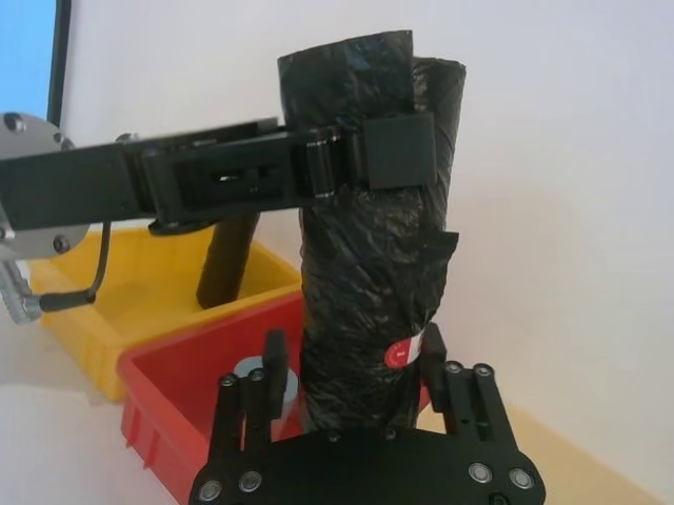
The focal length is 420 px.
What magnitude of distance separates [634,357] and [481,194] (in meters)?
0.183

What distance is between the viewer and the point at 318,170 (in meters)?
0.114

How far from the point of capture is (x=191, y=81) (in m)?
0.579

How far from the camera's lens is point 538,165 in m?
0.350

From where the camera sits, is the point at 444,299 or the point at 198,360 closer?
the point at 198,360

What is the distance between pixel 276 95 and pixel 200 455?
404 mm

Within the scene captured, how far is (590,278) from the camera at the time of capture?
0.342 meters

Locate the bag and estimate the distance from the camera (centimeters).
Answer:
[370, 264], 12.3 centimeters

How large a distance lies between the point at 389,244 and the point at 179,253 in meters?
0.456

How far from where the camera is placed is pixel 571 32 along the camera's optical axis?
318 mm

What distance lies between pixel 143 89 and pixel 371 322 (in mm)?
659

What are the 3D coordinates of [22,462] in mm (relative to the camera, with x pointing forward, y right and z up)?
(271, -209, -139)

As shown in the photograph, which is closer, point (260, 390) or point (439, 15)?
point (260, 390)

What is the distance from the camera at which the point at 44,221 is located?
0.466 feet

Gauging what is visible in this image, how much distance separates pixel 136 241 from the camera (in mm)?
470

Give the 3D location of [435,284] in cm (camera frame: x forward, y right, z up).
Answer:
(13.9, 3.2, -1.1)

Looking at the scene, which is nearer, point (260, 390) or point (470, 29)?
point (260, 390)

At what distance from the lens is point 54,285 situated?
1.124 feet
